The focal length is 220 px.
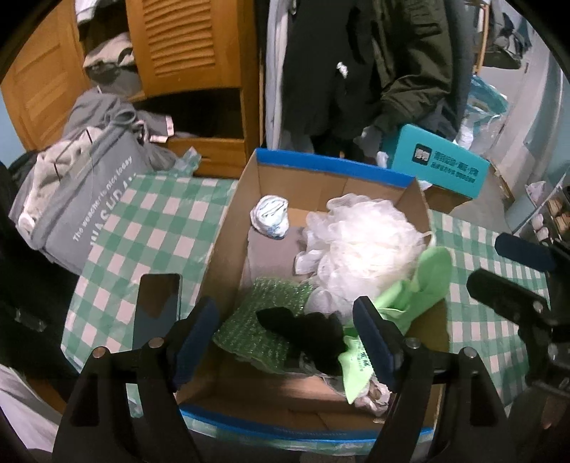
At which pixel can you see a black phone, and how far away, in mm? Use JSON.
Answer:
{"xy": [157, 306], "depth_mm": 269}

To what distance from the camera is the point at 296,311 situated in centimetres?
19.2

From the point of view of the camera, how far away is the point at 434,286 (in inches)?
6.67

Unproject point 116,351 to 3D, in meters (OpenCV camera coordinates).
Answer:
(-0.252, 0.168, 0.224)

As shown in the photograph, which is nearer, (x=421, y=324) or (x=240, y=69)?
(x=421, y=324)

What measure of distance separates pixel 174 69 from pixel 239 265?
0.66 m

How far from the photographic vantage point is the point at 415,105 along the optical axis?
367mm

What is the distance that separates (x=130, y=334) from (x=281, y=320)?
24.6 centimetres

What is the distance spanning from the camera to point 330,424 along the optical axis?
0.497 feet

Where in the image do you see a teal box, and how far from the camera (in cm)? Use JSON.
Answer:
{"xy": [442, 164], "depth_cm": 44.4}

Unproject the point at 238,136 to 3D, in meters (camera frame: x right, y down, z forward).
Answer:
(-0.172, -0.394, 0.752)

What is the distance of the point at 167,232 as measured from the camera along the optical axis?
338 mm

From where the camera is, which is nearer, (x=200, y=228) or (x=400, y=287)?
(x=400, y=287)

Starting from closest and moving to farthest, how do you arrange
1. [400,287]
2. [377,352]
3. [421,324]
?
[377,352], [400,287], [421,324]

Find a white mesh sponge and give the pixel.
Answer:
(363, 246)

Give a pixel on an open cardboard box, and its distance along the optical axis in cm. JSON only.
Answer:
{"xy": [228, 249], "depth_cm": 23.2}

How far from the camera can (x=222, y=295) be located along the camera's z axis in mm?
223

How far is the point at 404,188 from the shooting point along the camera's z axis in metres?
0.27

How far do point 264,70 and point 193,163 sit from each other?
1.187 ft

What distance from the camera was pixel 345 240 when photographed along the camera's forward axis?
0.20 m

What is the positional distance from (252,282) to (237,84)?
570 mm

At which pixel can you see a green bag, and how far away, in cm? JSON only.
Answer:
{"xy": [417, 292], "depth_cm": 15.4}

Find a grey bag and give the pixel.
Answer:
(82, 199)
